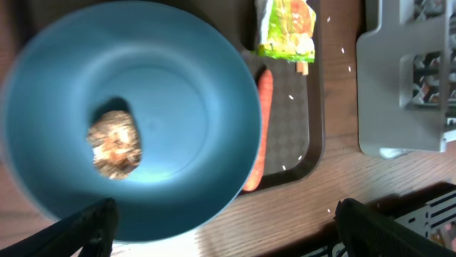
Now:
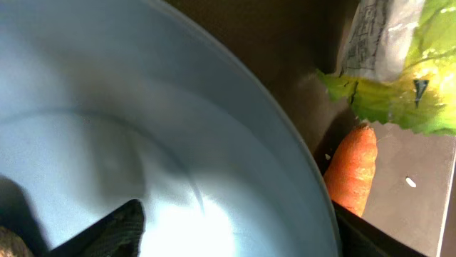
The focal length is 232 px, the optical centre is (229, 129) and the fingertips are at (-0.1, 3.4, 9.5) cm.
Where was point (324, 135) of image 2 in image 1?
[254, 75]
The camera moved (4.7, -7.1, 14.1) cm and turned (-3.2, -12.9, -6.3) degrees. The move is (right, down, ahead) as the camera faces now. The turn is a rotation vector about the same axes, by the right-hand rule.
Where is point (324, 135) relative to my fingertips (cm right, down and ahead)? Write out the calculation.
Match in image 1: (254, 75)
Lens distortion: small
Corrected for the turn = (254, 75) rotated by (3.2, 12.9, 6.3) degrees = (317, 64)
Parallax in y = 64 - 135 = -71 px
Pixels from centre = 64 - 129 = -65 px
Depth = (focal length * move down - pixels from centre * move ahead) / parallax = (232 * (-7.1) - (-65) * 14.1) / (-71) = (-1647.2 - (-916.5)) / (-71) = -730.7 / (-71) = 10.3 cm
Right of the camera = (x - centre x) * depth / focal length = (324 - 229) * 10.3 / 232 = 4.2 cm
Down from the camera = (y - centre y) * depth / focal length = (135 - 129) * 10.3 / 232 = 0.3 cm
From the fingertips = (right, down, depth) - fingertips = (4.2, 0.3, 10.3) - (-0.1, 3.4, 9.5) = (4.3, -3.1, 0.8) cm
Between the fingers? no
